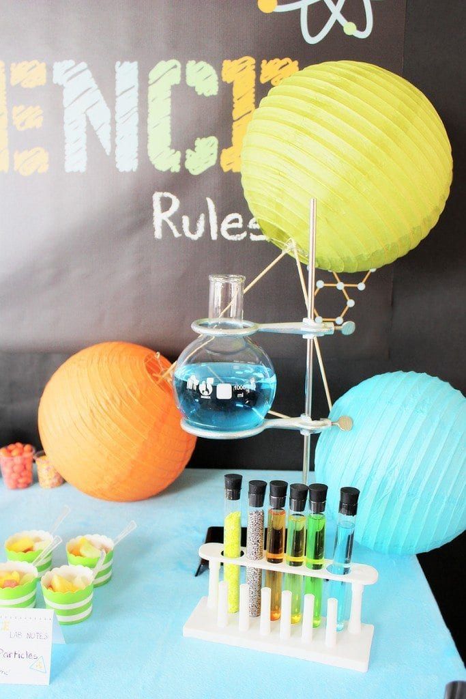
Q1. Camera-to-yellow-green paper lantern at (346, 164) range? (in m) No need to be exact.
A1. 1.3 meters

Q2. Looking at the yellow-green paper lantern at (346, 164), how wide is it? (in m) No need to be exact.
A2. 0.3 meters

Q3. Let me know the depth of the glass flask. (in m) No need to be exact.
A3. 1.3 meters

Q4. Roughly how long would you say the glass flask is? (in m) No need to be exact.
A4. 0.2 meters

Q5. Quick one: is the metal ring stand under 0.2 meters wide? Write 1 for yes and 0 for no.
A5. 1

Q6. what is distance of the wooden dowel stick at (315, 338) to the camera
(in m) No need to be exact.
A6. 1.4 meters

